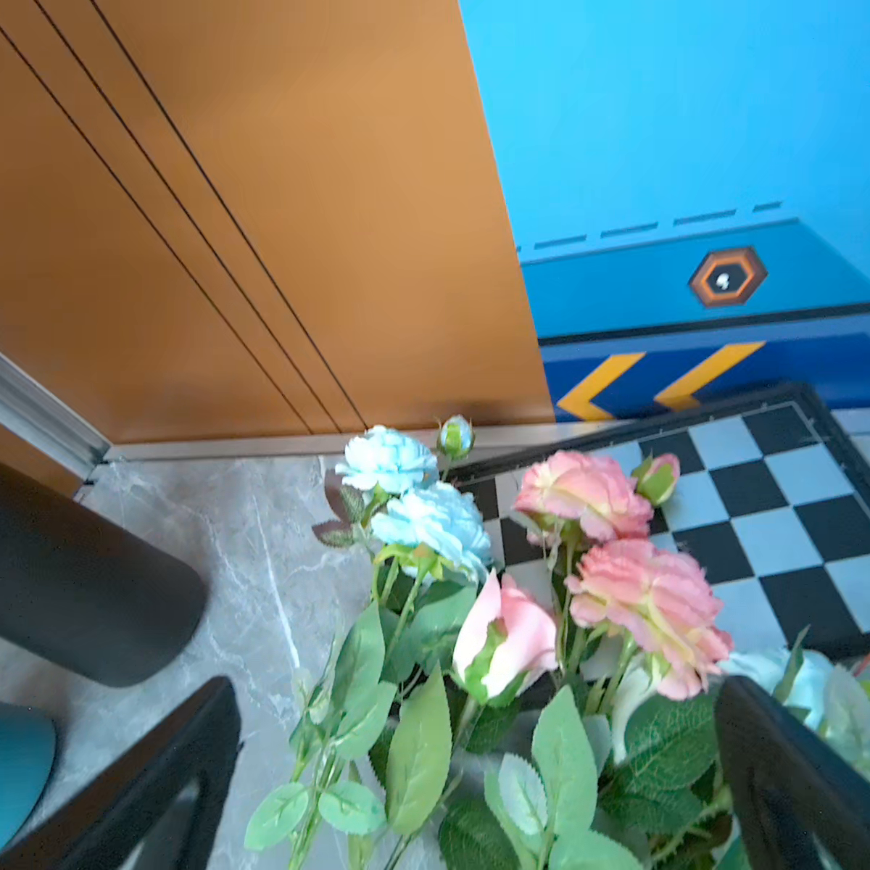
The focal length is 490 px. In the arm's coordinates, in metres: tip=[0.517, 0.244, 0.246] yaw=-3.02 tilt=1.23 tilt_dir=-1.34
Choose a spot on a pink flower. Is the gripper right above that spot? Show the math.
Pink flower: at (639, 587)
Going straight down, the gripper lands at: (584, 812)
Offset right in the picture ≈ 0.039 m
Offset up in the picture ≈ 0.076 m
Picture right, in the arm's axes = (cos(yaw), sin(yaw)) = (cos(-3.02), sin(-3.02)) = (-0.993, -0.121)
Picture up, in the arm's axes = (-sin(yaw), cos(yaw)) = (0.121, -0.993)
Move = offset right × picture right + offset up × picture up = 0.039 × (-0.993, -0.121) + 0.076 × (0.121, -0.993) = (-0.030, -0.080) m
Target = tip + move = (0.517, 0.244) + (-0.030, -0.080) = (0.487, 0.164) m
Length of the move = √((-0.030)² + (-0.080)²) = 0.085 m
Lined up (within 0.02 m)? 0.085 ≥ 0.02, so no
